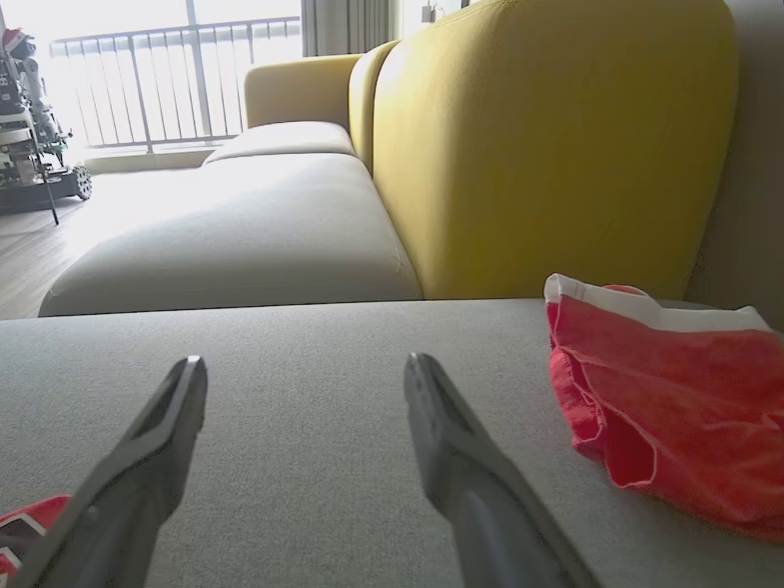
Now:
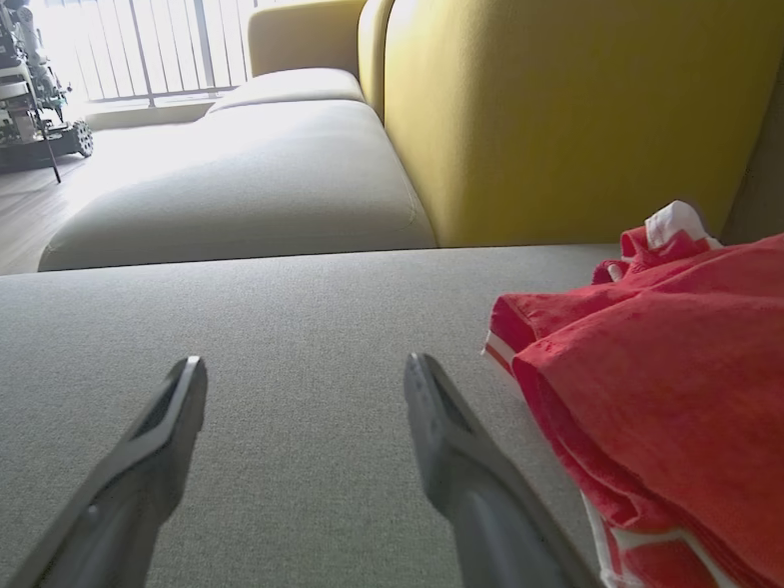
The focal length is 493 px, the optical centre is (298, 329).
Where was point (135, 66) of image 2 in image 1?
[135, 114]
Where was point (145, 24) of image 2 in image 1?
[146, 76]
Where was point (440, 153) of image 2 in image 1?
[424, 209]
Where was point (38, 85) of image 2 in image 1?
[40, 131]
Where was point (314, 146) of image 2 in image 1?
[306, 199]
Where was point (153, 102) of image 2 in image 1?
[151, 149]
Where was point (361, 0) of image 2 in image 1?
[351, 59]
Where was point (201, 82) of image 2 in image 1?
[198, 131]
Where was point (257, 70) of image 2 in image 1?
[252, 122]
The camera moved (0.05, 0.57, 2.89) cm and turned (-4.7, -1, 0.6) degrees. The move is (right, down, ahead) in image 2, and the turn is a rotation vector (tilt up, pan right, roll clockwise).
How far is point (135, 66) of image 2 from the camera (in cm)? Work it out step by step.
Same point in image 1: (135, 114)
Lens distortion: small
Without the rotation = (135, 114) rotated by (4.7, 1, -0.6) degrees = (136, 67)
Parallax in x = 136 − 135 = 1 px, too small to triangulate
Depth ≈ 368.5 cm
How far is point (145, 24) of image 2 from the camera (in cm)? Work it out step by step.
Same point in image 1: (146, 76)
Lens distortion: small
Without the rotation = (146, 76) rotated by (4.7, 1, -0.6) degrees = (145, 26)
Parallax in y = 26 − 24 = 2 px, too small to triangulate
Depth ≈ 354.0 cm
